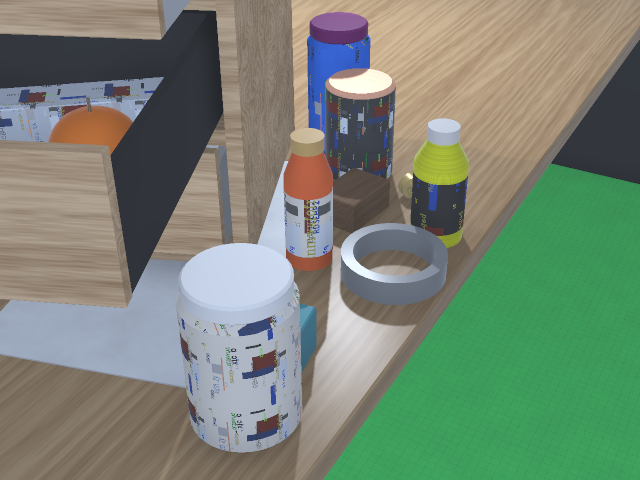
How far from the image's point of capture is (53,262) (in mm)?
526

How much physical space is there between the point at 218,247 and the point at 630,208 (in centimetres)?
172.4

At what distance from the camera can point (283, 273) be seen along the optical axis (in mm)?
585

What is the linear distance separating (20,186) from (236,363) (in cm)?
17.8

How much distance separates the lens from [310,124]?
100.4 cm

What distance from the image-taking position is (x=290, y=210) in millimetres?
787

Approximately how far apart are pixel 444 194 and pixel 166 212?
0.979 ft

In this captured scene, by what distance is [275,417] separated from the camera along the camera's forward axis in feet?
2.01

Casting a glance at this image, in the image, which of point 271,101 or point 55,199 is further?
point 271,101

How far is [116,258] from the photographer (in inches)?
20.43

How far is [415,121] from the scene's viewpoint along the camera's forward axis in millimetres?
1084

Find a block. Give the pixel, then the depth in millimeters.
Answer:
[358,199], 862 millimeters

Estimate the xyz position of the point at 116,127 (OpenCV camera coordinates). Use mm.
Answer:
(-145, -80, 620)

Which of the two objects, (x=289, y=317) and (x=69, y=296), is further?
(x=289, y=317)

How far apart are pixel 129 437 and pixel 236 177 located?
0.813 feet

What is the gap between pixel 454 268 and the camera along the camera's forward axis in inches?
32.28

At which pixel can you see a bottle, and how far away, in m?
(440, 182), 0.807 m

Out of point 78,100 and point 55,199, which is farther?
point 78,100

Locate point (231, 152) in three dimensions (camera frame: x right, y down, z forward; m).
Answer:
(-0.077, -0.076, 0.758)
